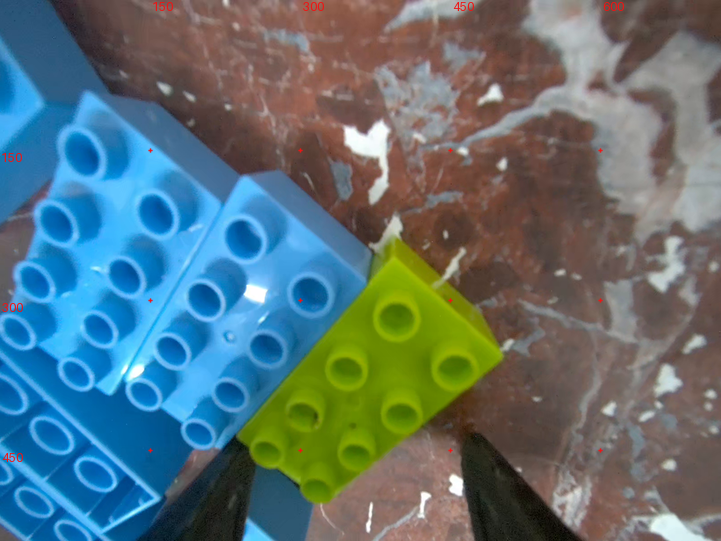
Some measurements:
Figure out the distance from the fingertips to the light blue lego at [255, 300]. 5.6 centimeters
